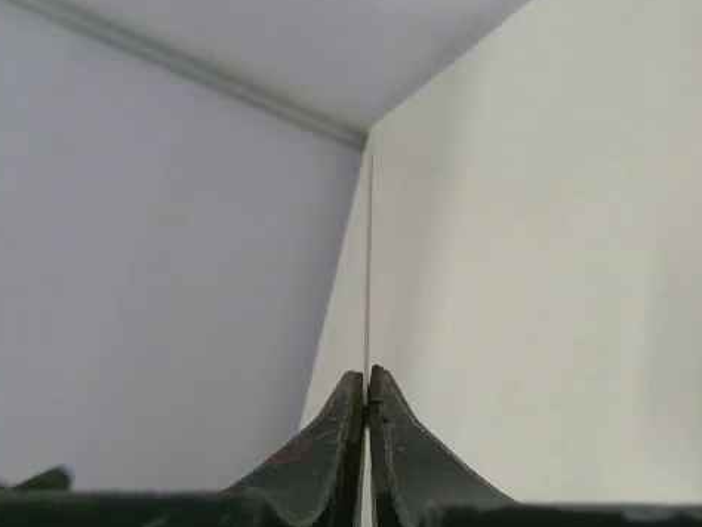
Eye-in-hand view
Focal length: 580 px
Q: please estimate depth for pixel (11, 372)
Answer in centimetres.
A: 76.8 centimetres, roughly.
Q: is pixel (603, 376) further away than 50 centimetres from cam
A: Nope.
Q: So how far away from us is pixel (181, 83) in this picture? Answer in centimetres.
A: 91.2 centimetres, roughly.
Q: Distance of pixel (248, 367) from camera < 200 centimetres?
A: Yep.
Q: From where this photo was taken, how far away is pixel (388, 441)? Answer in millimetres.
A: I'd estimate 94 millimetres.
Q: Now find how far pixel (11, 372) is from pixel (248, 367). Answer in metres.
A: Around 0.311 metres.
